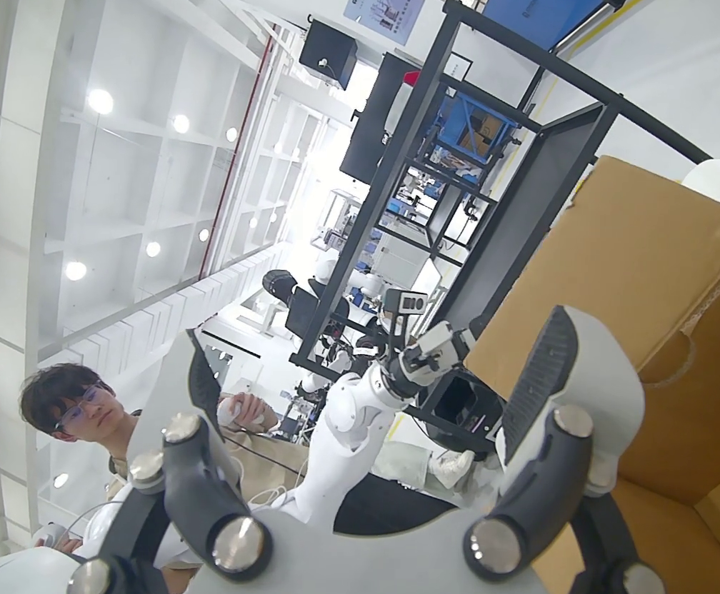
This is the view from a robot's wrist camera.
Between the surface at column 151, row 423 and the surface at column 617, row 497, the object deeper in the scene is the surface at column 617, row 497.
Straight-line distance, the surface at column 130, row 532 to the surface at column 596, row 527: 3.9 inches.
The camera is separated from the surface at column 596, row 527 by 2.8 inches.
